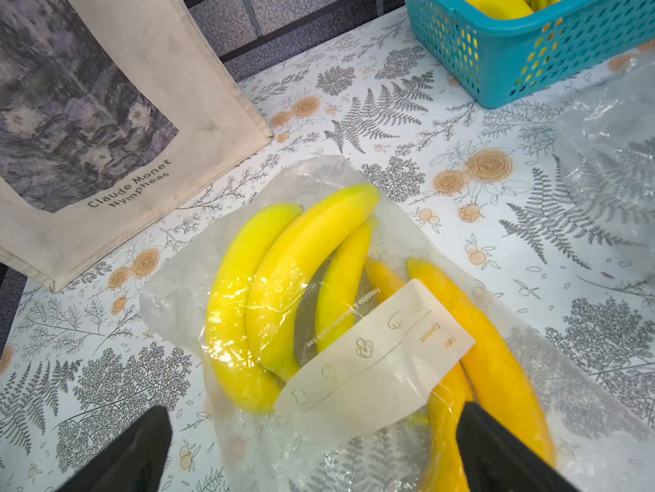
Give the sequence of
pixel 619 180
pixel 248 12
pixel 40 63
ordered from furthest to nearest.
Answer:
pixel 248 12, pixel 619 180, pixel 40 63

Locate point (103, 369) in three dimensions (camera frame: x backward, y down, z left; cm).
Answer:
(-30.4, 12.6, 24.3)

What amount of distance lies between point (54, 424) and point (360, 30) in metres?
0.625

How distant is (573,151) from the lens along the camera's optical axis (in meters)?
0.294

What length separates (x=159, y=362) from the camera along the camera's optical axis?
11.53 inches

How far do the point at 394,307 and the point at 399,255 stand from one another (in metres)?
0.111

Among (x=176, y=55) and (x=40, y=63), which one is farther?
(x=176, y=55)

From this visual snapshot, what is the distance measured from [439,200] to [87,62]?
0.338 meters

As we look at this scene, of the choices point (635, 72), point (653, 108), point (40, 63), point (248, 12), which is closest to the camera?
point (40, 63)

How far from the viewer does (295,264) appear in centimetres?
20.7

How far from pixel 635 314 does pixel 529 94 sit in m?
0.226

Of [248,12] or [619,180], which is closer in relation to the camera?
[619,180]

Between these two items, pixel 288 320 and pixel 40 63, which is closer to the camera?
pixel 288 320

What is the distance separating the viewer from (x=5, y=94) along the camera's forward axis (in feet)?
0.685

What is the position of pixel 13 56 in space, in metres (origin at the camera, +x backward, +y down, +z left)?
(-0.202, -0.129, 0.228)

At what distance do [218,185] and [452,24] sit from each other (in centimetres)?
31.7

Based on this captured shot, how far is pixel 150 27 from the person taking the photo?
0.263 metres

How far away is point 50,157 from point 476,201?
0.399 m

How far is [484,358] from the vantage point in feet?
0.614

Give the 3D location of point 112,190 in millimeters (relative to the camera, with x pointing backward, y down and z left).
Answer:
(-320, -59, 244)

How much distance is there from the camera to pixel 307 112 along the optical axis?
1.377ft

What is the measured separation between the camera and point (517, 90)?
317mm

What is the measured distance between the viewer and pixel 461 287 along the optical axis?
25.8 centimetres
